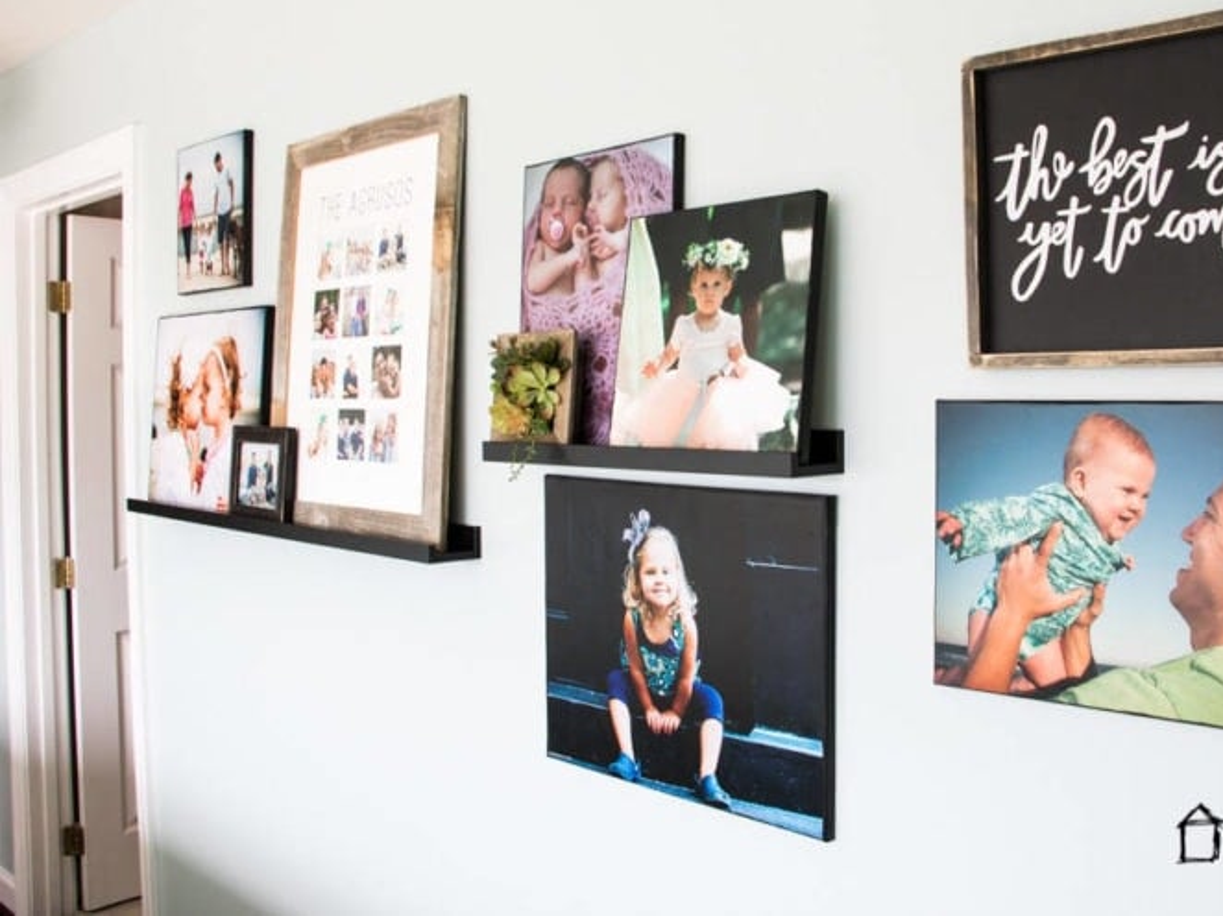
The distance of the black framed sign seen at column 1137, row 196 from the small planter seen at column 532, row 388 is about 116 cm.
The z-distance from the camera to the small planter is 285 cm.
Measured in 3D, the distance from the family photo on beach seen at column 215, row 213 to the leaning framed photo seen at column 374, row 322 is 81 cm.
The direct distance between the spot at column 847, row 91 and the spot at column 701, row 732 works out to 109 cm.
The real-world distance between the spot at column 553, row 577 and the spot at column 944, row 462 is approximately 88 cm.
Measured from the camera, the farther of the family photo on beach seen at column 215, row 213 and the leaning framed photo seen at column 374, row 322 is the family photo on beach.
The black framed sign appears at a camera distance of 221 cm.
